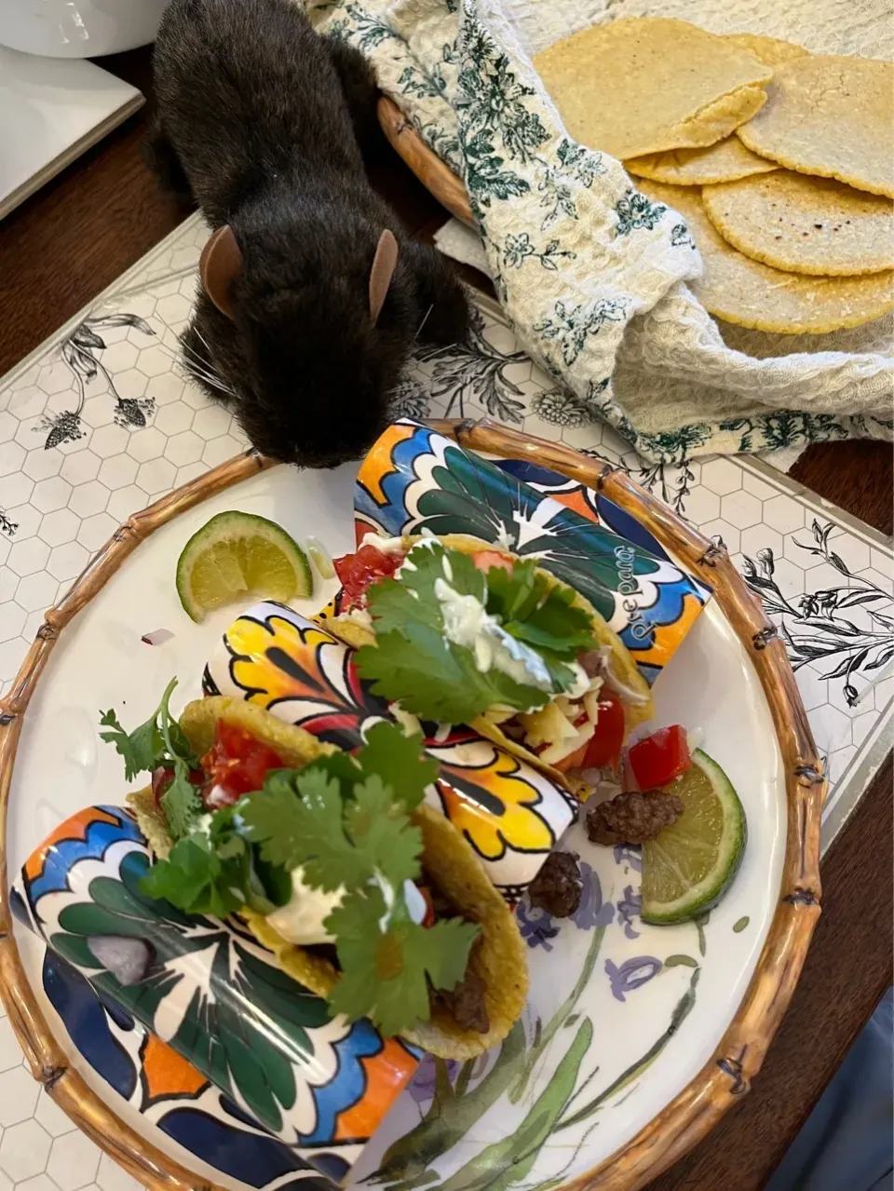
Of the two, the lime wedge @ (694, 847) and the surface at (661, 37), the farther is the surface at (661, 37).
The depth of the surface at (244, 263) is 455 mm.
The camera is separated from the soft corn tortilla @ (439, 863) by 372 mm.
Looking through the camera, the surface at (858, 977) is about 448 mm away.
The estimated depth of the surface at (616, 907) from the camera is 425 mm.
